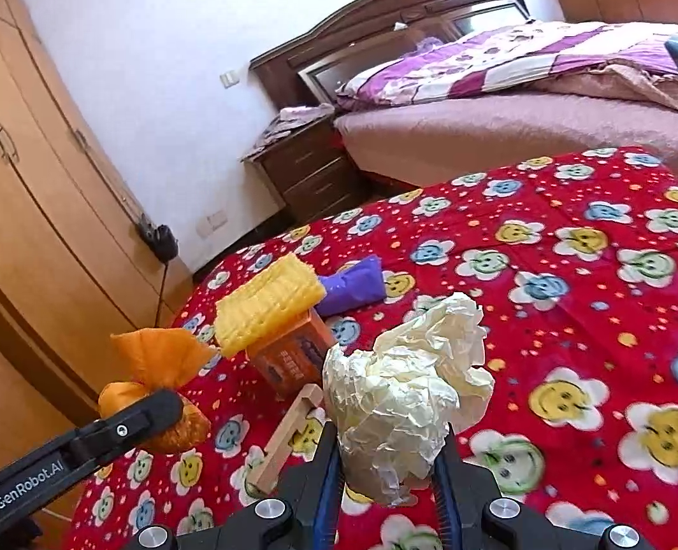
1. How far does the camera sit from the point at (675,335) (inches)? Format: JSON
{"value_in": 5.6}
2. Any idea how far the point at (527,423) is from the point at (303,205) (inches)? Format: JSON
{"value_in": 74.3}
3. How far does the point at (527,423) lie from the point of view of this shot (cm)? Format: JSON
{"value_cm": 15.5}
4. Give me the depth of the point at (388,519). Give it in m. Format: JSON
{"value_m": 0.153}
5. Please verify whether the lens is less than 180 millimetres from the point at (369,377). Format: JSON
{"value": true}
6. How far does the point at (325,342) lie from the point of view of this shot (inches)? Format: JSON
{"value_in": 9.8}
